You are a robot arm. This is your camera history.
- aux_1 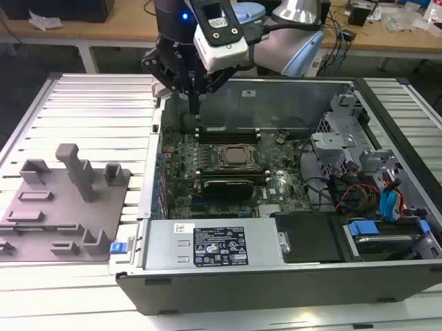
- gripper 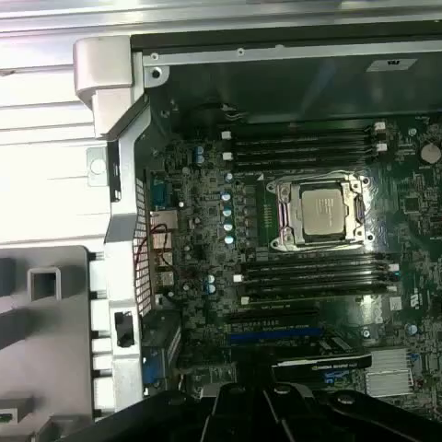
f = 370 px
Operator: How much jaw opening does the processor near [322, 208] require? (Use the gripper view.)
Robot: I'd estimate 0.041m.
